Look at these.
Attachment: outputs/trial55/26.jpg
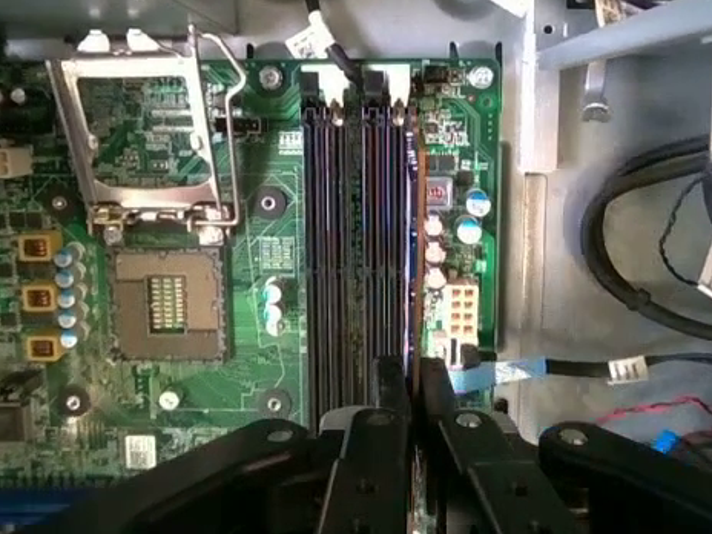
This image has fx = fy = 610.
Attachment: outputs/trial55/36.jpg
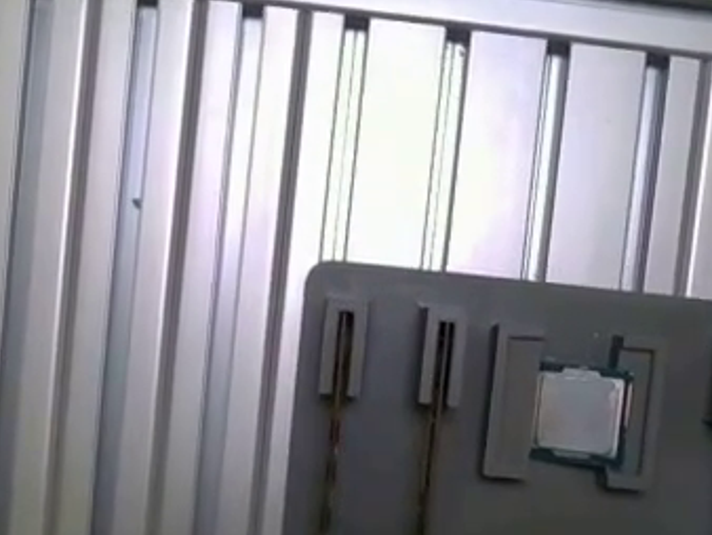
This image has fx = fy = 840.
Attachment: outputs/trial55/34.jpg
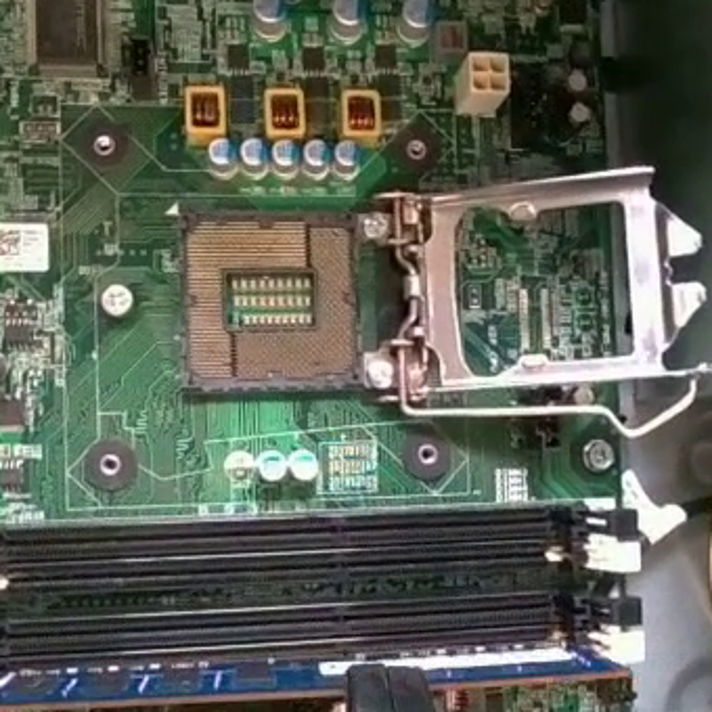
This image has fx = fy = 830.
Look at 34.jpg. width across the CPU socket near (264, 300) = 4.0 cm
